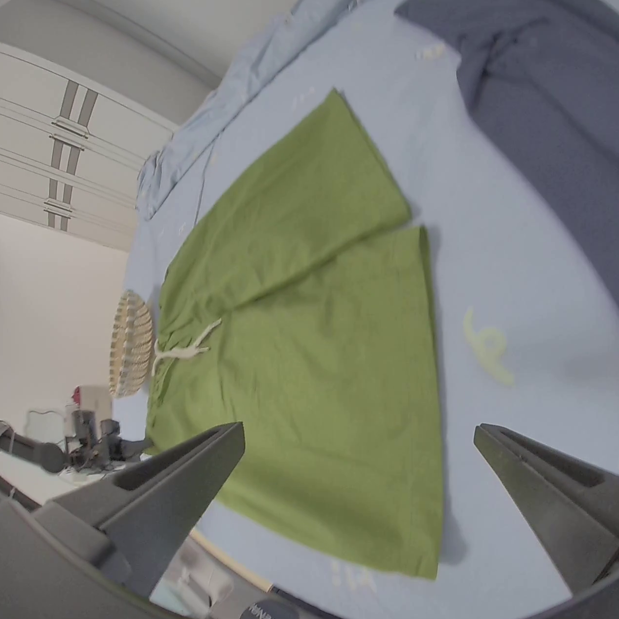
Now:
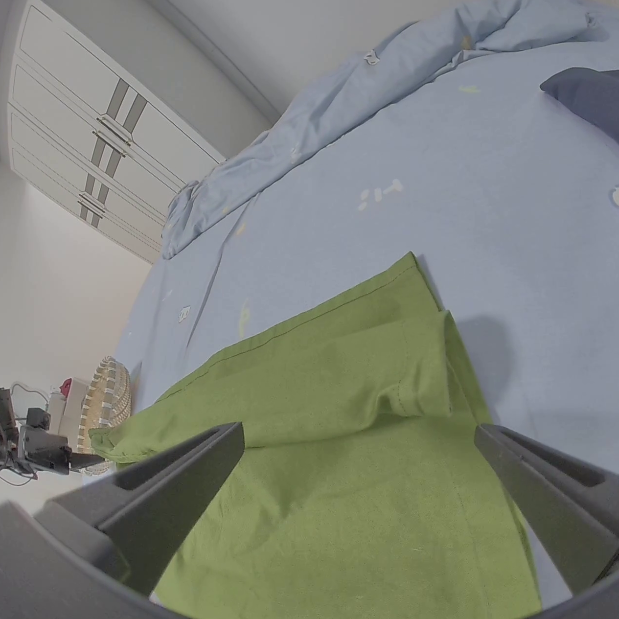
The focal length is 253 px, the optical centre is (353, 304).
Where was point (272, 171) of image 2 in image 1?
[229, 114]
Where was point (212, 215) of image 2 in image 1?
[184, 164]
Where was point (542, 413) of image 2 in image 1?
[373, 138]
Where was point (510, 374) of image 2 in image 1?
[359, 133]
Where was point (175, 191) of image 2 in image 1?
[138, 168]
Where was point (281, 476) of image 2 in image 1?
[264, 224]
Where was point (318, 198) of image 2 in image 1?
[266, 115]
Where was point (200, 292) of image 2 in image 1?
[191, 209]
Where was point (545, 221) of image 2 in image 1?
[378, 78]
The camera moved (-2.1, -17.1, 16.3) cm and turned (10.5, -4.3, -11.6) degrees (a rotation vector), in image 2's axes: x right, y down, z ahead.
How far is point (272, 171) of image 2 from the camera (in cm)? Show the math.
In image 1: (229, 114)
Lens distortion: too large to triangulate
Depth by eye ~ 47.7 cm
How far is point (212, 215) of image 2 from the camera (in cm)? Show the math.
In image 1: (184, 164)
Lens distortion: too large to triangulate
Depth by eye ~ 60.2 cm
